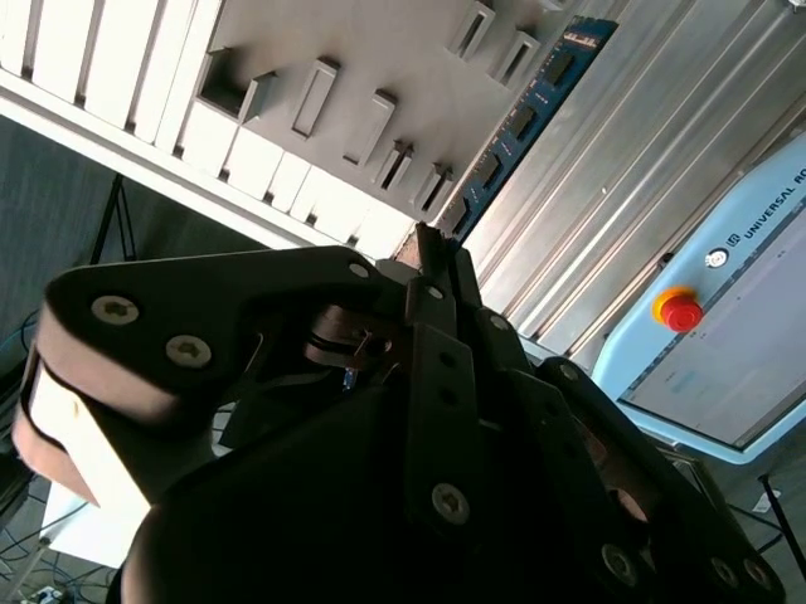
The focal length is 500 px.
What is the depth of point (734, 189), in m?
0.37
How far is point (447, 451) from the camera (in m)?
0.08
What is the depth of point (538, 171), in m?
0.40
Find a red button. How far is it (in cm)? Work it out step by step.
Pixel: (681, 313)
Edges: (668, 326), (695, 300)
Size in pixels = sqrt((695 - 668)^2 + (326 - 300)^2) = 37 px
True size ≈ 2.9 cm
Depth = focal length * true size / size in pixels = 500 * 2.9 / 37 = 39.2 cm
